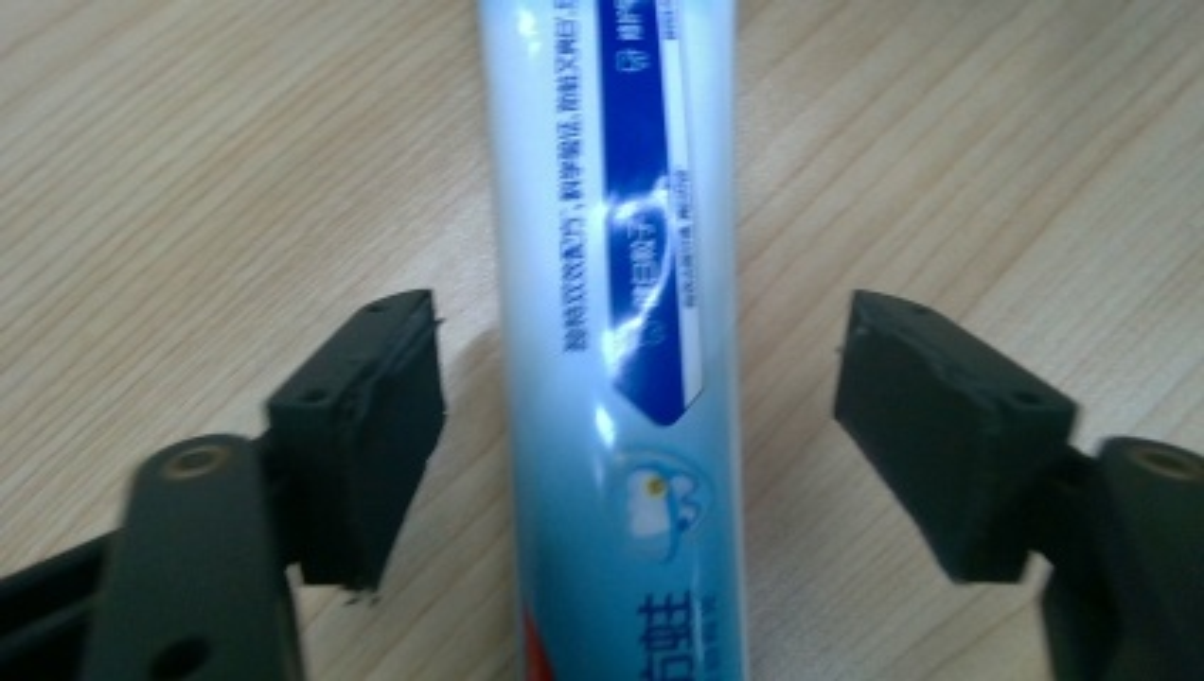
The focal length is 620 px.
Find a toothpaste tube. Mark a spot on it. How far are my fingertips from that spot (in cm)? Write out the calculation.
Where the fingertips would meet: at (654, 381), depth ≈ 11.4 cm
Toothpaste tube: at (609, 69), depth ≈ 10.2 cm
Ahead = object depth - fingertip depth = 10.2 - 11.4 = -1.2 cm
Right of the fingertips ≈ -0.8 cm
Down from the fingertips ≈ -5.2 cm
Total distance = √(ahead² + right² + down²) = √((-1.2)² + (-0.8)² + (-5.2)²) = 5.4 cm
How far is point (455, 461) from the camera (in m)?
0.123
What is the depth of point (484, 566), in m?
0.121
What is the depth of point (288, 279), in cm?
12.4
